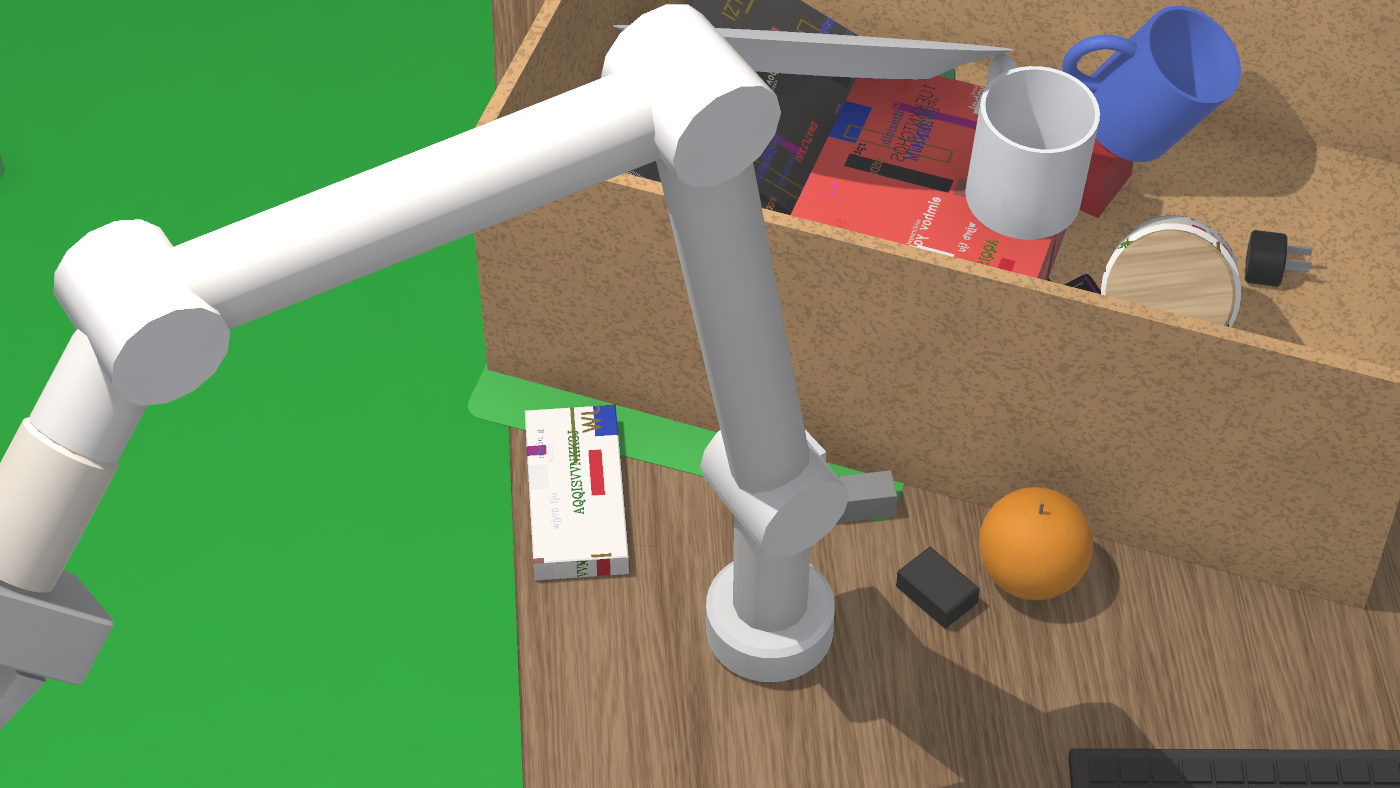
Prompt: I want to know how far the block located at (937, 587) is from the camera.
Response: approximately 1.77 metres

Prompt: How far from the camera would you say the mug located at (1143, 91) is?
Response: approximately 1.90 metres

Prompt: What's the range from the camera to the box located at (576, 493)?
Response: approximately 1.82 metres

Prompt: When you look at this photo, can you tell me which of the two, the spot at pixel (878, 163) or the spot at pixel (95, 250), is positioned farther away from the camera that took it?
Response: the spot at pixel (878, 163)

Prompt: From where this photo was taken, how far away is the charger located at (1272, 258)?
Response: approximately 1.92 metres

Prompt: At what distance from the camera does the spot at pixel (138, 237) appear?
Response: approximately 1.33 metres

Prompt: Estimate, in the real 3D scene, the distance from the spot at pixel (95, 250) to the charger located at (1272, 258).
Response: approximately 0.90 metres

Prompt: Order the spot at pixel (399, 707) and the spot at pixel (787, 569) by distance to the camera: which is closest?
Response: the spot at pixel (787, 569)

